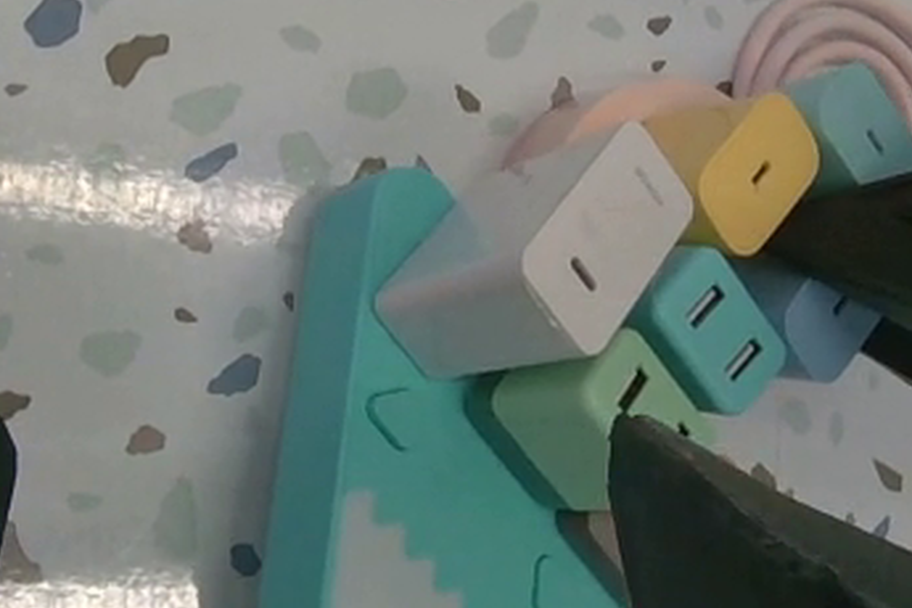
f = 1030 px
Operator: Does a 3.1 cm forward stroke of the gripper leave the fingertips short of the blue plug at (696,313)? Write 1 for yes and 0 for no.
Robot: 1
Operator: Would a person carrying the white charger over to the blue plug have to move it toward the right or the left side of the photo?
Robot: Right.
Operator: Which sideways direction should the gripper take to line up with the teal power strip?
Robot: Right.
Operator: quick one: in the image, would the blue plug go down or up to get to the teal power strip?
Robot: Down.
